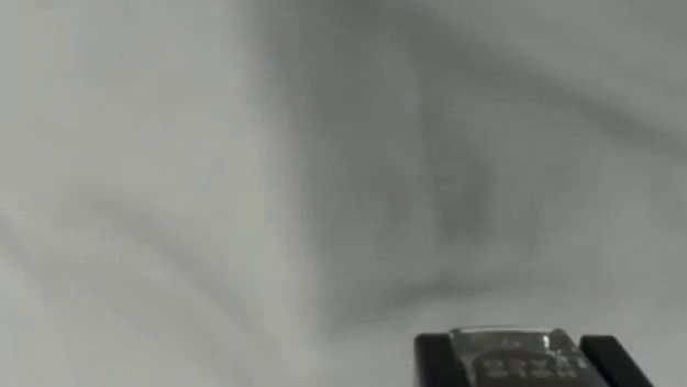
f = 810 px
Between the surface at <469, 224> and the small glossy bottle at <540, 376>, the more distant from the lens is the surface at <469, 224>.
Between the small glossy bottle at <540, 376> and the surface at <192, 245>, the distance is 4.9 in.
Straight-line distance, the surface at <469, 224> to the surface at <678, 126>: 2.6 in.
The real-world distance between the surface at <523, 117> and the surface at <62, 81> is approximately 5.0 in.
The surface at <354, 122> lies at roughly 9.0 in from the camera.
